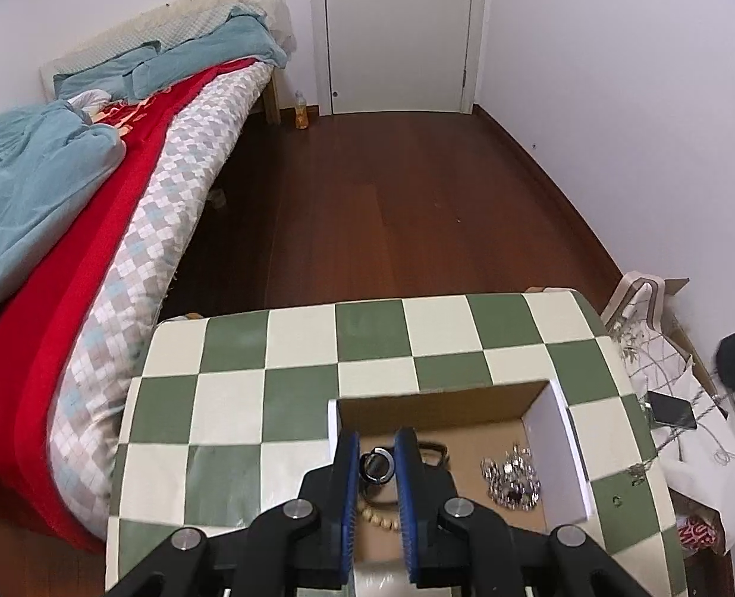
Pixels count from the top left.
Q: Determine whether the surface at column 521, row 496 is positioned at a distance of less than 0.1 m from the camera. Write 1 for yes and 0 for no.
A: 0
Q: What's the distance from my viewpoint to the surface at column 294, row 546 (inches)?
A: approx. 2.6 in
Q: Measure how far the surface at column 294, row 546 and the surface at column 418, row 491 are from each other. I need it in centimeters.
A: approx. 3.4 cm
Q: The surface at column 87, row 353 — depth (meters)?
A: approx. 0.355 m
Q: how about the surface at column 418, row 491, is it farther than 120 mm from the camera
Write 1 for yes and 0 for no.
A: 0
